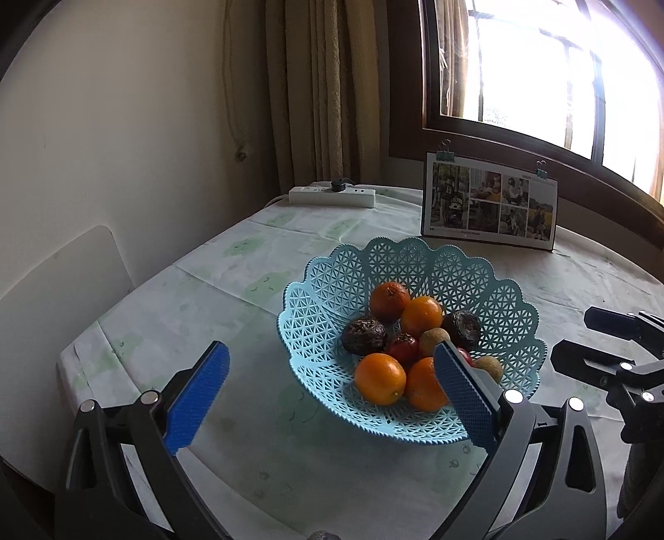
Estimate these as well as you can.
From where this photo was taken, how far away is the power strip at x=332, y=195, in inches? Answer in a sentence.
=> The depth of the power strip at x=332, y=195 is 20.5 in.
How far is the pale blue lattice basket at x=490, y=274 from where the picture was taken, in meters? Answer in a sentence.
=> From the viewpoint of this photo, the pale blue lattice basket at x=490, y=274 is 0.224 m away.
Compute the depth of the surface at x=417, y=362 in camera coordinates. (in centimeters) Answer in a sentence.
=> The distance between the lens and the surface at x=417, y=362 is 16.8 cm.
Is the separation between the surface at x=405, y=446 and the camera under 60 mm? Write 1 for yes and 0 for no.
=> 0
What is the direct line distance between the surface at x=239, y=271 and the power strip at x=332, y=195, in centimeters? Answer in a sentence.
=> The actual distance between the surface at x=239, y=271 and the power strip at x=332, y=195 is close to 28.1 cm.
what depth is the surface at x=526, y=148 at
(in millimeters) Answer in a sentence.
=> Along the camera's viewing axis, the surface at x=526, y=148 is 628 mm out.
